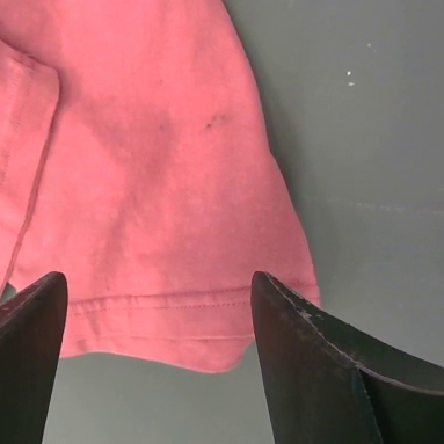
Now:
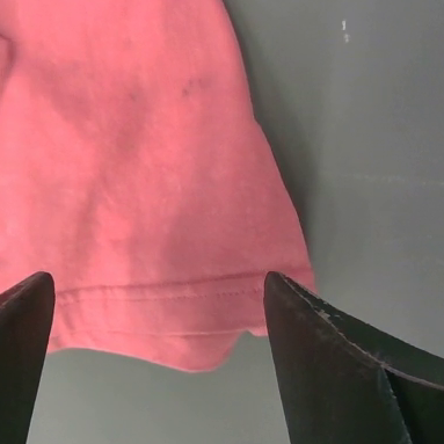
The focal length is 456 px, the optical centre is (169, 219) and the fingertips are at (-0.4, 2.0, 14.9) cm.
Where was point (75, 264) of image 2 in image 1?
[104, 275]
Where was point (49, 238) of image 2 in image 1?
[80, 250]
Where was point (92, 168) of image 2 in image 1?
[123, 189]
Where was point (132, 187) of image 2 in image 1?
[159, 207]
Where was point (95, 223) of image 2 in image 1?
[124, 238]
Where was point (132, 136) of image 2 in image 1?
[160, 162]
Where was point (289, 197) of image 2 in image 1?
[298, 220]
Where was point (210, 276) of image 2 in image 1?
[227, 287]
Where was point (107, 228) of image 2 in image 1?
[134, 243]
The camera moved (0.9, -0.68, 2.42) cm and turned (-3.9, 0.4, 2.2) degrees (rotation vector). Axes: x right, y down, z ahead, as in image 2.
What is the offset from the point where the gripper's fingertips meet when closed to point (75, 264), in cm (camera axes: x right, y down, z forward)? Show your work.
Match in image 1: (104, 275)
Lens distortion: small
Corrected for the turn = (104, 275) rotated by (3.9, -0.4, -2.2) degrees = (103, 246)
Parallax in x = 103 - 75 = 28 px
Pixels from centre = 103 - 169 = -66 px
Depth = (focal length * move right - pixels from centre * move ahead) / parallax = (456 * 0.9 - (-66) * 2.42) / 28 = (410.4 - (-159.72)) / 28 = 570.12 / 28 = 20.4 cm
Right of the camera = (x - centre x) * depth / focal length = (75 - 169) * 20.4 / 456 = -4.2 cm
Down from the camera = (y - centre y) * depth / focal length = (264 - 219) * 20.4 / 456 = 2.0 cm
Offset = (right, down, depth) - fingertips = (-4.2, 2.0, 20.4) - (-0.4, 2.0, 14.9) = (-3.8, 0.0, 5.5) cm
Between the fingers? no
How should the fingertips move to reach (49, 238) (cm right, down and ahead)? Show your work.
Match in image 1: (80, 250)
Lens distortion: small
Corrected for the turn = (80, 250) rotated by (3.9, -0.4, -2.2) degrees = (78, 222)
Parallax in x = 78 - 49 = 29 px
Pixels from centre = 78 - 169 = -91 px
Depth = (focal length * move right - pixels from centre * move ahead) / parallax = (456 * 0.9 - (-91) * 2.42) / 29 = (410.4 - (-220.22)) / 29 = 630.62 / 29 = 21.7 cm
Right of the camera = (x - centre x) * depth / focal length = (49 - 169) * 21.7 / 456 = -5.7 cm
Down from the camera = (y - centre y) * depth / focal length = (238 - 219) * 21.7 / 456 = 0.9 cm
Offset = (right, down, depth) - fingertips = (-5.7, 0.9, 21.7) - (-0.4, 2.0, 14.9) = (-5.3, -1.1, 6.8) cm
Between the fingers? no
